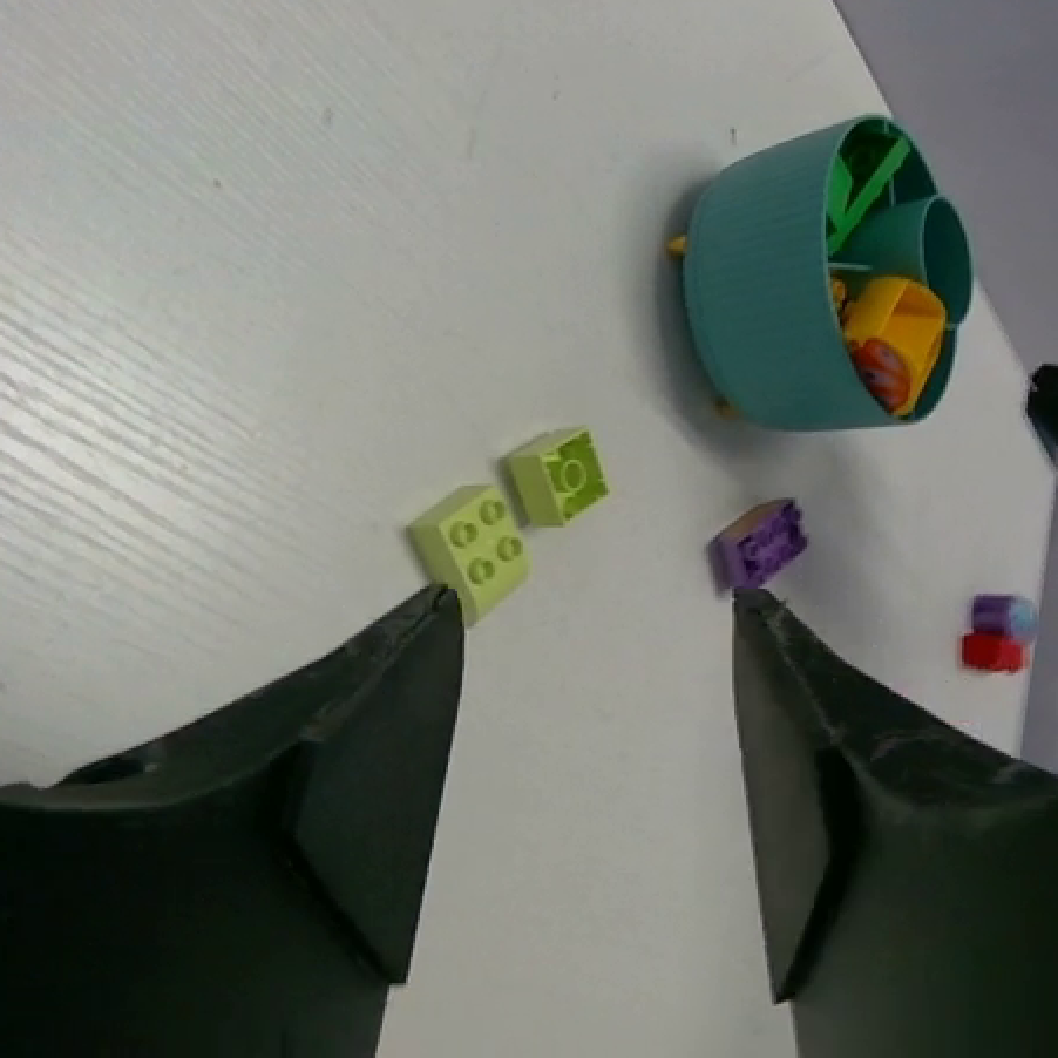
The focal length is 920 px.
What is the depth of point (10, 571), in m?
0.24
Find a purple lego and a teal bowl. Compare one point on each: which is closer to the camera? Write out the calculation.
Purple lego: at (763, 540), depth ~ 48.5 cm
Teal bowl: at (763, 313), depth ~ 42.0 cm
Comparison: 42.0 < 48.5
Closer to the camera: teal bowl
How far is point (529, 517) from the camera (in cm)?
38.2
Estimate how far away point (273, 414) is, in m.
0.30
